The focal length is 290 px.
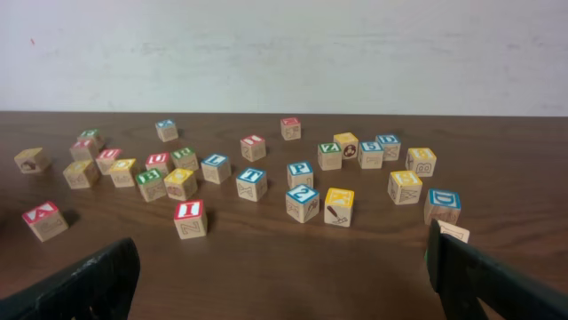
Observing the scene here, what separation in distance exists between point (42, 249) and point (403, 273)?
1.305 ft

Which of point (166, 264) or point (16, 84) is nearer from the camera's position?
point (166, 264)

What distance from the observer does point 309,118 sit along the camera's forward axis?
0.596m

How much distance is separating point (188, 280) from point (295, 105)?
426mm

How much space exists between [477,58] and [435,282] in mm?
571

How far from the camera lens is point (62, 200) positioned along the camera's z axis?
1.332 ft

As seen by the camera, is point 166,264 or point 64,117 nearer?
point 166,264

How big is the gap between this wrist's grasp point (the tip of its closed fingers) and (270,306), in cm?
18.9

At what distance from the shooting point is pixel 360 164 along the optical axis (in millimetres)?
431

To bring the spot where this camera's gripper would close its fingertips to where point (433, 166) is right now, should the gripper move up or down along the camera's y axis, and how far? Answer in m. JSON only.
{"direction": "up", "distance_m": 0.024}

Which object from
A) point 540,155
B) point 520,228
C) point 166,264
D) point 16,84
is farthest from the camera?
point 16,84

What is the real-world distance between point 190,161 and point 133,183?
0.288 feet

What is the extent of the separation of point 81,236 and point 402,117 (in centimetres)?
56.5

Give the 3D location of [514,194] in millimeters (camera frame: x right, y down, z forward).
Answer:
(304, 46, 372)

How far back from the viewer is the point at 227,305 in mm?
260

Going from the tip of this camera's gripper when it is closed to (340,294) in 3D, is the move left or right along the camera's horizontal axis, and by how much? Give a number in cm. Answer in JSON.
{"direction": "right", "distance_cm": 5.4}

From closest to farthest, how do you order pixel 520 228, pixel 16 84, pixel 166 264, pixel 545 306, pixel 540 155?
pixel 545 306
pixel 166 264
pixel 520 228
pixel 540 155
pixel 16 84

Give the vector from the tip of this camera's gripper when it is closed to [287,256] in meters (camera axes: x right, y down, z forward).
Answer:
(0.006, 0.068, 0.208)

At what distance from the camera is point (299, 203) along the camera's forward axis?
0.328 m

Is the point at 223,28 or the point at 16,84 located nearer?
the point at 223,28

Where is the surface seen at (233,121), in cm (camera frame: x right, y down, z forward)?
(-10.0, -7.9, 60.8)

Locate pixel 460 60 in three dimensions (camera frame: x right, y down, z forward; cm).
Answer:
(32.9, -18.0, 52.6)

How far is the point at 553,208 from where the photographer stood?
34.7 cm

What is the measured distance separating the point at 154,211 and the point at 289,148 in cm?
23.4

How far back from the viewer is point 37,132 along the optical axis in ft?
2.037

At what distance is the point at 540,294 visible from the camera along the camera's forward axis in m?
0.060

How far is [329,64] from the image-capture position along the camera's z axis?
56.4 centimetres
